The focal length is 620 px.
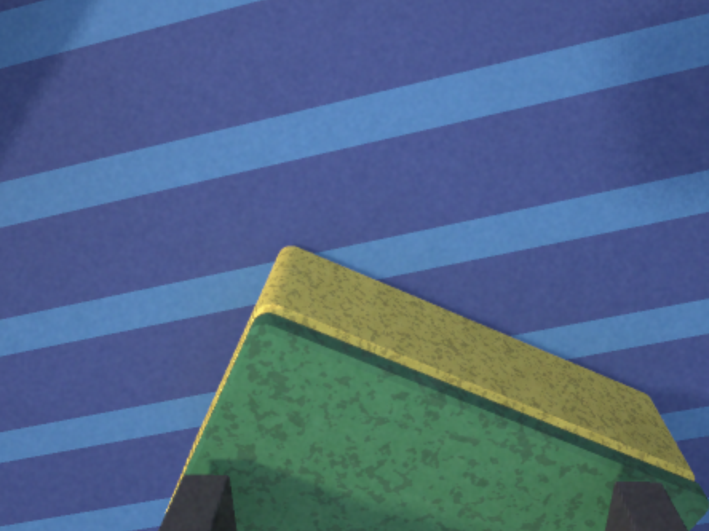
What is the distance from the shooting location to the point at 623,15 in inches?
4.57

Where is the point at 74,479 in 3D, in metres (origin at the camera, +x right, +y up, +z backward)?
(-0.079, -0.060, -0.183)

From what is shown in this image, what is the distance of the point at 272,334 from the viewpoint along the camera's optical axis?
0.370ft

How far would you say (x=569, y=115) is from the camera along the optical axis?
12.6 centimetres

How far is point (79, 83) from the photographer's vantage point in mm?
129

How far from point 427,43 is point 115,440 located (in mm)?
133

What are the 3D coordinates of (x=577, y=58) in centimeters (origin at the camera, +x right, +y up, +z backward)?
(4.5, 4.2, -12.0)

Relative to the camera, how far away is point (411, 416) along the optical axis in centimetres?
12.0

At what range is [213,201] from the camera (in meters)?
0.14

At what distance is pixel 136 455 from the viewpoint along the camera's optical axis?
0.18 meters

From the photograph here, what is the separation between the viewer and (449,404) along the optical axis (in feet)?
0.39

